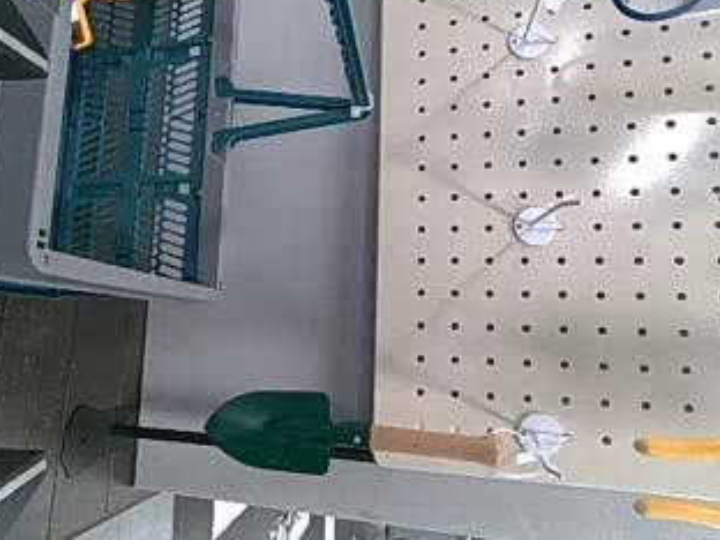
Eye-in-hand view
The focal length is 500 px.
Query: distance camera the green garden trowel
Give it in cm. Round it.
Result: 38
